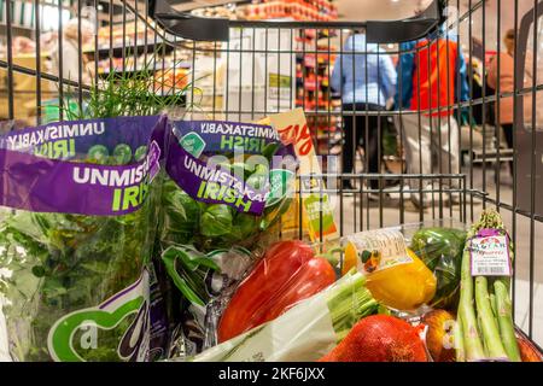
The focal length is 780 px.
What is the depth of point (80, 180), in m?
0.640
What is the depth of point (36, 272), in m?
0.651
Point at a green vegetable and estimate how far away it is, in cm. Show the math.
Location: (486, 293)
Opposite edges: (483, 211), (491, 358)
Span in the image = sqrt((491 - 483)**2 + (358 - 211)**2) = 147 px
Actual span ~ 14.2 cm
Depth = focal length * actual span / span in the image = 780 * 14.2 / 147 = 75.3 cm
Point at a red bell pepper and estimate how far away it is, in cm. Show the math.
Location: (275, 287)
Opposite edges: (219, 331), (323, 258)
Span in the image = sqrt((323 - 219)**2 + (331 - 258)**2) = 127 px
Actual span ~ 12.8 cm
Depth = focal length * actual span / span in the image = 780 * 12.8 / 127 = 78.6 cm
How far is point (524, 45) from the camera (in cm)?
112.2
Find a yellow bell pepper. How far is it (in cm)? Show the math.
Location: (396, 281)
Opposite edges: (344, 262), (433, 294)
Span in the image = sqrt((433 - 344)**2 + (294 - 262)**2) = 95 px
Actual span ~ 10.0 cm
Depth = focal length * actual span / span in the image = 780 * 10.0 / 95 = 82.1 cm
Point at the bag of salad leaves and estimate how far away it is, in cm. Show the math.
Location: (216, 217)
Opposite edges: (182, 352), (240, 123)
Span in the image = sqrt((240 - 182)**2 + (352 - 123)**2) = 236 px
Actual span ~ 24.4 cm
Depth = focal length * actual span / span in the image = 780 * 24.4 / 236 = 80.6 cm
